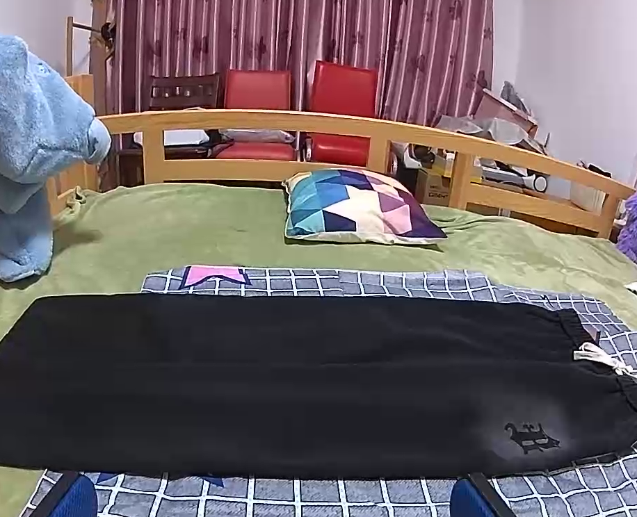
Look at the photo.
Q: how far the patterned cushion located at [358, 206] from the green sheet located at [177, 227]
Give it in cm. Number only.
A: 41.5
Q: What distance is the pants located at [281, 387] from the camera at in cm? Number only.
A: 46.1
Q: The blue towel located at [3, 130] vs the green sheet located at [177, 227]: is the first one nearer the camera? Reply YES or NO.
A: YES
Q: Guess how far pixel [613, 195] is from the lens. Give it in cm. Number only.
A: 132.6
Q: Depth reading at the patterned cushion located at [358, 206] in cm? Number only.
A: 97.4
Q: Quick one: depth of pixel [206, 89] in cm? Number only.
A: 227.6
Q: The blue towel located at [3, 130] to the pants located at [281, 387], how far in cm? Number only.
A: 59.9
